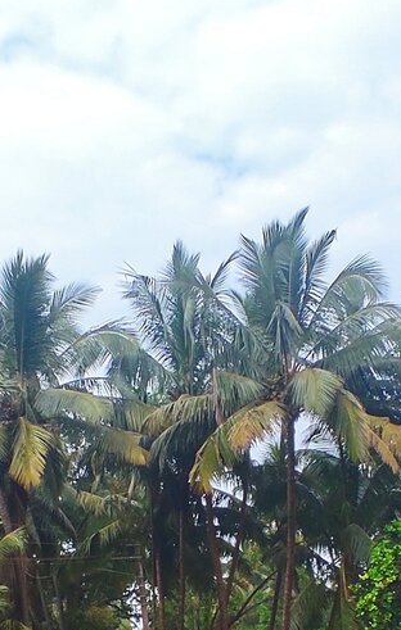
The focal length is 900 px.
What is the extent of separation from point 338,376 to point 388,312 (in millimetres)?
1535

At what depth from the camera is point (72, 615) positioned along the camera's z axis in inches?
1026

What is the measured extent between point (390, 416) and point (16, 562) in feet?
29.4

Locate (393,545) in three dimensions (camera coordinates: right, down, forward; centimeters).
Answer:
(340, 404, 1545)

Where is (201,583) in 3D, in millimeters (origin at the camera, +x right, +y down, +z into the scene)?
(43, 7368, 23978)

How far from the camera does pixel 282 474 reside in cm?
1953

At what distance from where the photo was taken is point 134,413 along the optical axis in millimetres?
21096

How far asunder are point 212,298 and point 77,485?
27.2 feet

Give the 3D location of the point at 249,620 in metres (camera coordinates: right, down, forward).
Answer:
(2.06, 12.32, 35.00)

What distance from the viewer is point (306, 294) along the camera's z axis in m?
18.7

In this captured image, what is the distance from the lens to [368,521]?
1943 cm

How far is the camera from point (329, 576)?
21.6 meters

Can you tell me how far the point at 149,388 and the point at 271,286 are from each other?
5.47 meters

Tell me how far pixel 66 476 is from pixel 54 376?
8.89ft

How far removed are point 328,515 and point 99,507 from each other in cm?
710

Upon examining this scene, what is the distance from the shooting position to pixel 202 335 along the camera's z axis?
64.9 ft

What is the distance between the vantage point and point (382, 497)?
19.4 metres

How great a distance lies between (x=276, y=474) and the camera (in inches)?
773
